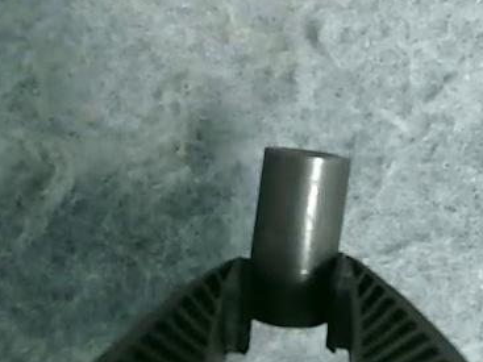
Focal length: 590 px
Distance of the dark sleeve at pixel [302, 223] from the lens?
roughly 0.12 m
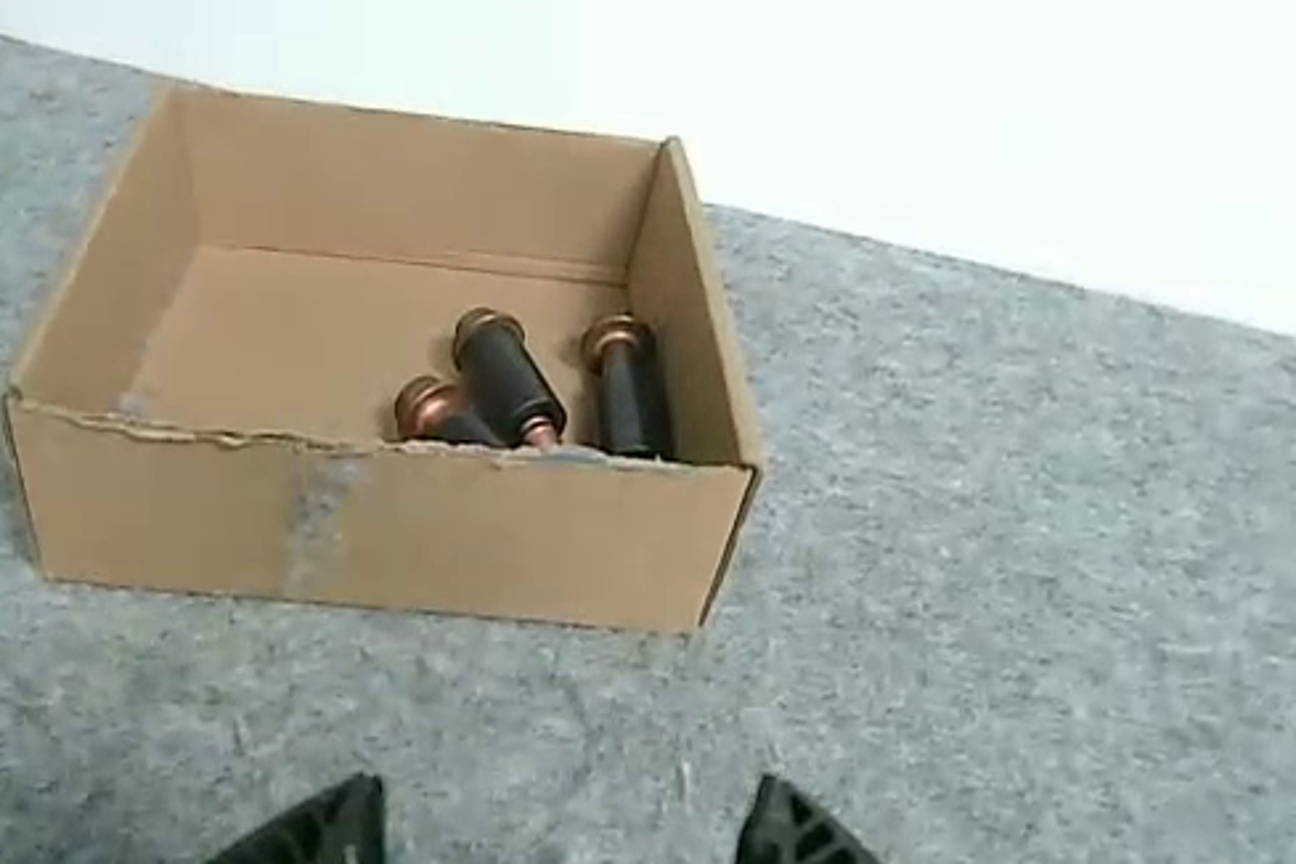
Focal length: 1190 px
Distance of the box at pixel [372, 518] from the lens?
roughly 0.25 m
